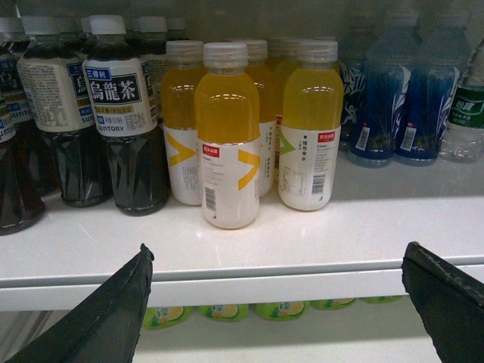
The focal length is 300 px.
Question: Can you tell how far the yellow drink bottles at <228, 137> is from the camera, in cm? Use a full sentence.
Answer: The yellow drink bottles at <228, 137> appears at a camera distance of 28.0 cm.

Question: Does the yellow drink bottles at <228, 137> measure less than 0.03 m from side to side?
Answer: No

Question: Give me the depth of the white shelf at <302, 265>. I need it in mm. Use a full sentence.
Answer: In this image, the depth of the white shelf at <302, 265> is roughly 290 mm.

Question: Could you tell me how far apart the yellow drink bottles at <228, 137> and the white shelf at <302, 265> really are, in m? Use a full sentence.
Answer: The distance separating the yellow drink bottles at <228, 137> and the white shelf at <302, 265> is roughly 0.140 m.

